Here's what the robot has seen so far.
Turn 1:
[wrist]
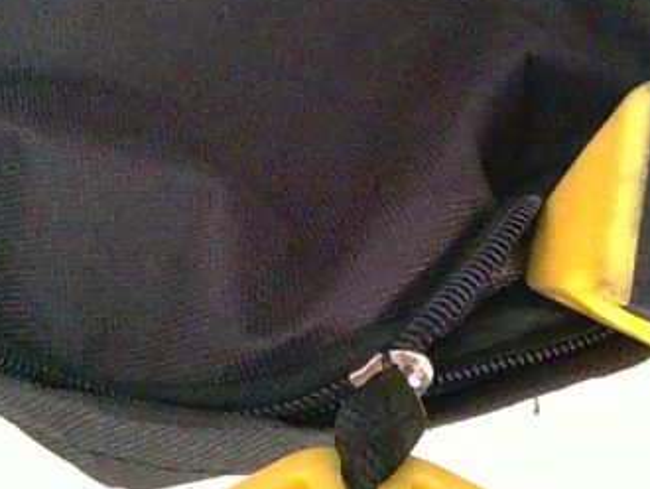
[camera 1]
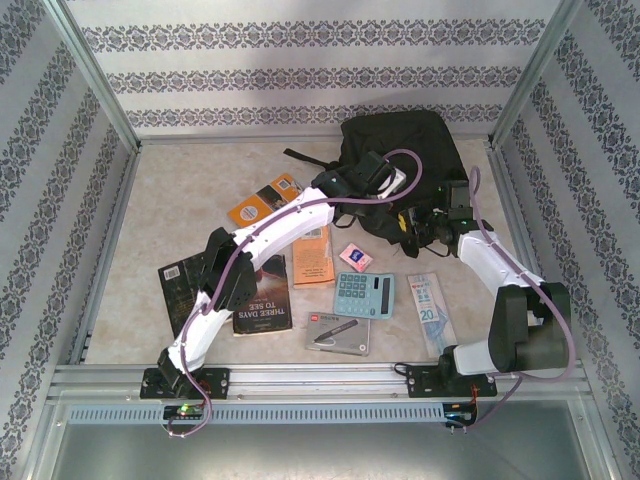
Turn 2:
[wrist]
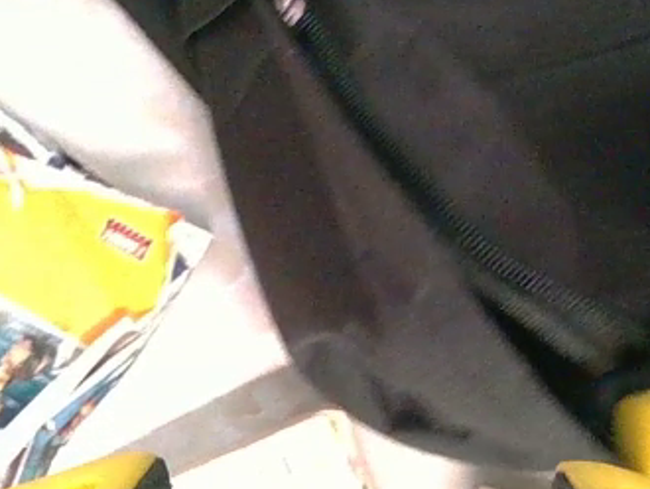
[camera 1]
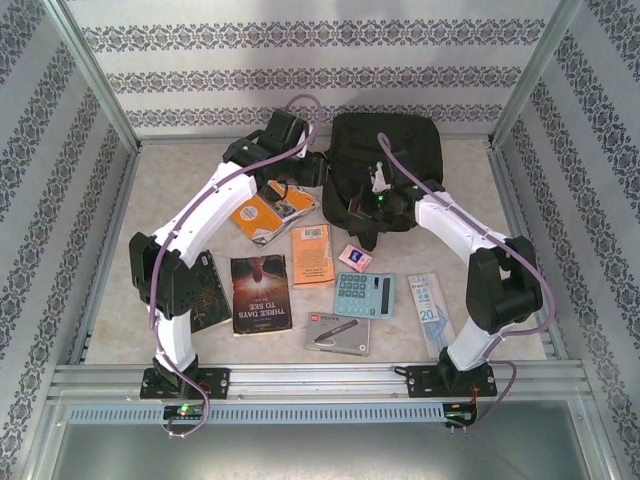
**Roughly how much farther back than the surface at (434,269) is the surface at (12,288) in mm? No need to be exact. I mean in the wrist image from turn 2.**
by 94 millimetres

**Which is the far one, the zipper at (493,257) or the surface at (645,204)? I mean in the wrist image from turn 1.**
I think the zipper at (493,257).

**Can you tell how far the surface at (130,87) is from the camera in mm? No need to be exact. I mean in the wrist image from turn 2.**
Its depth is about 336 millimetres.

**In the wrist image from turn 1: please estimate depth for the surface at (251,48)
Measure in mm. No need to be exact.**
I'd estimate 196 millimetres.

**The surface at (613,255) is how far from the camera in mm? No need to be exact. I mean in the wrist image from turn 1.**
About 104 millimetres.

